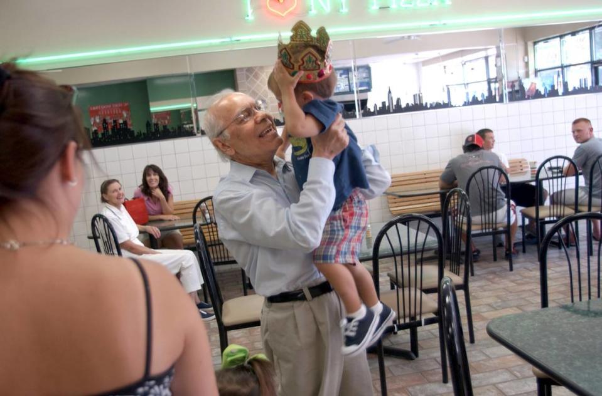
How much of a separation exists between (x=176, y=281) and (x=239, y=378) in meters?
0.69

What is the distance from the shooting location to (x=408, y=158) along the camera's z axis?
20.0 feet

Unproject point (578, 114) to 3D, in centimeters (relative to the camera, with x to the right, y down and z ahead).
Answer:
(351, -106, 630)

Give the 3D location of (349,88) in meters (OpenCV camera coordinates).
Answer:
(0.58, -1.31, 5.98)

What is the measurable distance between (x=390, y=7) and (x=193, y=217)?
355 cm

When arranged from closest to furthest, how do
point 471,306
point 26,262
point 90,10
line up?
point 26,262
point 471,306
point 90,10

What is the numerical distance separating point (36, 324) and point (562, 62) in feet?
23.3

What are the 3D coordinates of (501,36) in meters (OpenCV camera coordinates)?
(2.47, -2.00, 6.14)

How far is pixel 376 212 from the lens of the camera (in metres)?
6.08

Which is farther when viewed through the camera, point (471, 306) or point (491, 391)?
point (471, 306)

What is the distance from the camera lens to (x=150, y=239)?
174 inches

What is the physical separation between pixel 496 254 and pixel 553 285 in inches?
32.9

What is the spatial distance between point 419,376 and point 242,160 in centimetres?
182

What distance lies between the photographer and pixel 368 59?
235 inches

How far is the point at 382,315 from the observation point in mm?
1739

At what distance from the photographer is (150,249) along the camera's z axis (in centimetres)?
407

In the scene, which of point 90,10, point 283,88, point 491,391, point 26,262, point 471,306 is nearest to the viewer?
point 26,262

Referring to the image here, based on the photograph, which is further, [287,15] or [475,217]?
[287,15]

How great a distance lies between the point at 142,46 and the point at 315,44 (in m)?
4.67

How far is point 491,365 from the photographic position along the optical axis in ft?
8.96

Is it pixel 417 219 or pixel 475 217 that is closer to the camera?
pixel 417 219

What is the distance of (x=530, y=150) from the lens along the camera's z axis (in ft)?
20.5

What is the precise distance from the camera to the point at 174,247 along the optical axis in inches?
196
